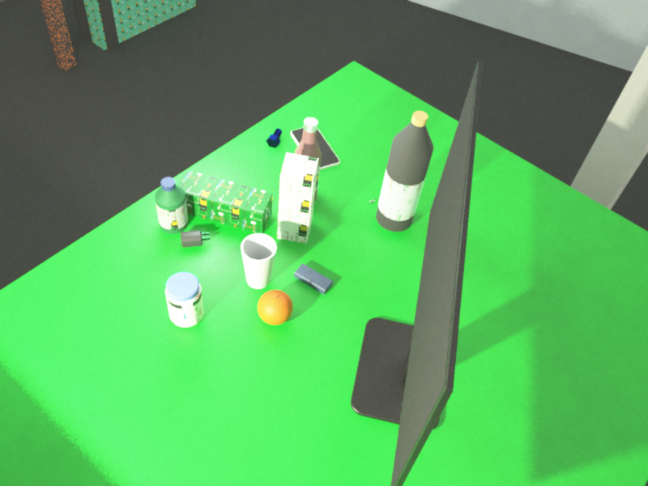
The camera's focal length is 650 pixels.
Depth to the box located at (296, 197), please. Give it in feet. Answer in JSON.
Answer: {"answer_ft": 4.4}
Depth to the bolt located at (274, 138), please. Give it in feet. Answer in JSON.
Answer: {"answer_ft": 5.3}
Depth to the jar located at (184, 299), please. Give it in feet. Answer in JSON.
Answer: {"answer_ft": 4.0}
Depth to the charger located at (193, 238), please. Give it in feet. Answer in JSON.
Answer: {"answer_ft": 4.6}
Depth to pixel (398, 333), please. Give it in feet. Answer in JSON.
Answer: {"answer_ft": 4.3}
